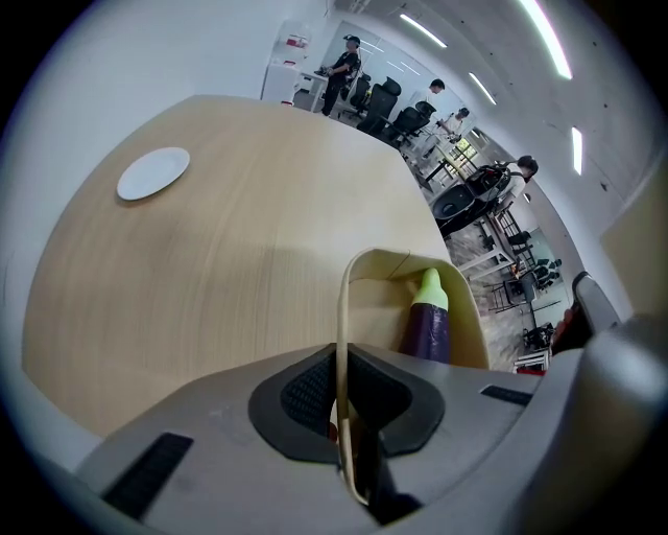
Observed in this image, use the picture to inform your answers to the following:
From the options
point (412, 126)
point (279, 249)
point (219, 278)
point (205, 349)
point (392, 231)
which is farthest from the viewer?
point (412, 126)

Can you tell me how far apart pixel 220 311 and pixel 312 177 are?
29.9cm

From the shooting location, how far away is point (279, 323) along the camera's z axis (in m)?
0.176

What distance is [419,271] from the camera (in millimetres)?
178

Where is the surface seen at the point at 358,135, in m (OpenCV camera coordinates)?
(0.094, -0.558, 0.553)

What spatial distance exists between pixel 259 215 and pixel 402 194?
417 millimetres

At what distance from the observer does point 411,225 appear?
38.8 cm

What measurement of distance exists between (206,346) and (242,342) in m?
0.042

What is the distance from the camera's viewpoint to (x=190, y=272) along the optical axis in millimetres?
153

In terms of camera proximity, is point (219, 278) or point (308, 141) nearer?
point (219, 278)

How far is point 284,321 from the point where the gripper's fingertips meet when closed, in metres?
0.100

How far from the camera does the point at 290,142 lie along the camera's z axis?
0.340 metres

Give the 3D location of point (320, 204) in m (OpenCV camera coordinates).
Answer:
(-0.029, -0.117, 0.284)

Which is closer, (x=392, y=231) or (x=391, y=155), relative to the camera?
(x=392, y=231)

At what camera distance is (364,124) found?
1.407 m

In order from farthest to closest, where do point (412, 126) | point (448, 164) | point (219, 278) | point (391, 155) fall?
point (448, 164), point (412, 126), point (391, 155), point (219, 278)

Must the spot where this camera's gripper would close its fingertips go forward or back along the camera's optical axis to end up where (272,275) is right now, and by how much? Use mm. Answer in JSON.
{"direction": "forward", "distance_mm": 86}

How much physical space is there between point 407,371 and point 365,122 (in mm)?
2147

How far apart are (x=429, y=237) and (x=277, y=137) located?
49.5 centimetres

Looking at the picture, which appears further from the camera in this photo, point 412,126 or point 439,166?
point 439,166

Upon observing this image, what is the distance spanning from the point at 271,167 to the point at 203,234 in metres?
0.192

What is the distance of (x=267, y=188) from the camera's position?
25.0cm

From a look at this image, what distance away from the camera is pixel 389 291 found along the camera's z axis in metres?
0.176

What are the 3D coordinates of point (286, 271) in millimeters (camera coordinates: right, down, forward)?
(-67, 6, 206)

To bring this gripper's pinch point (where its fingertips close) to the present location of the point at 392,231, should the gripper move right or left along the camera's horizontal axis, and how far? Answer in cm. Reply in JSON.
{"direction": "right", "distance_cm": 12.0}

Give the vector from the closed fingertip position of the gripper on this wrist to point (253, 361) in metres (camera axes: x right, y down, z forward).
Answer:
(-0.100, 0.051, 0.037)

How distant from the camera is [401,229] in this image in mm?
357
